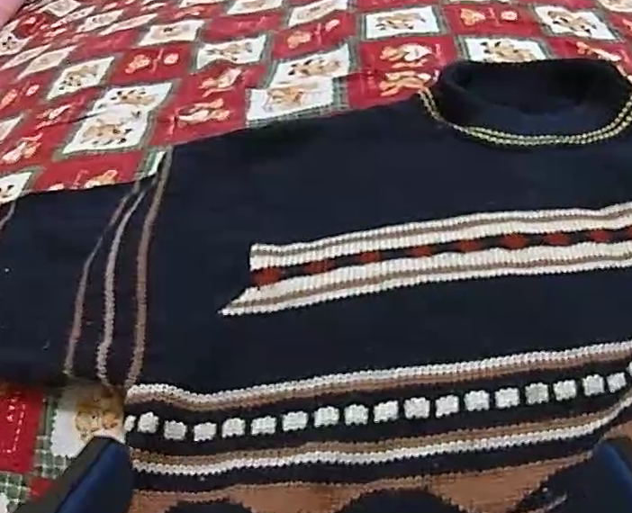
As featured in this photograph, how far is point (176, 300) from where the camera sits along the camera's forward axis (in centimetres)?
27.1

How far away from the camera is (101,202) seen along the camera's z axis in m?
0.366

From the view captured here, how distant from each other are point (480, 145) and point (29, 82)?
604mm

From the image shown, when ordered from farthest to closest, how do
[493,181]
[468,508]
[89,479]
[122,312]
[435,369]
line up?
[493,181]
[122,312]
[435,369]
[468,508]
[89,479]

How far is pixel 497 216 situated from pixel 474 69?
0.147 m

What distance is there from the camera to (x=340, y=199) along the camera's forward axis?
0.315 m

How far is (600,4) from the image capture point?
566mm

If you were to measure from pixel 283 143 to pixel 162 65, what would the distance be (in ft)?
1.012

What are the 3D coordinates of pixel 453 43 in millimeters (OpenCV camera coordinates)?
(130, -209, 498)

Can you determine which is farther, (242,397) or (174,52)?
(174,52)

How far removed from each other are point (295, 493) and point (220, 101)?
38.2 centimetres

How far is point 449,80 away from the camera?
1.173ft

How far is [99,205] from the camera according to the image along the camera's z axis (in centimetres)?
36.4

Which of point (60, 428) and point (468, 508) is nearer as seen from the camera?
point (468, 508)

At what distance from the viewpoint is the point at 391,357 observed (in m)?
0.233

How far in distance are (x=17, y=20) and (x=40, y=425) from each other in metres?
1.137

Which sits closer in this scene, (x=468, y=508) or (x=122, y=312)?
(x=468, y=508)

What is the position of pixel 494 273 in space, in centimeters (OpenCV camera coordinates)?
(8.6, 0.8, 25.6)

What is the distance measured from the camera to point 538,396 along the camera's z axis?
209mm

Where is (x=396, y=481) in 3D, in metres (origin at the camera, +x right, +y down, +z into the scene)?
(0.030, 0.086, 0.197)

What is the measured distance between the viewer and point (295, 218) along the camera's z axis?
0.309 metres

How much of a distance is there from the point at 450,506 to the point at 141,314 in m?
0.172

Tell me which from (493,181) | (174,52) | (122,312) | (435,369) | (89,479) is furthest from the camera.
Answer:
(174,52)
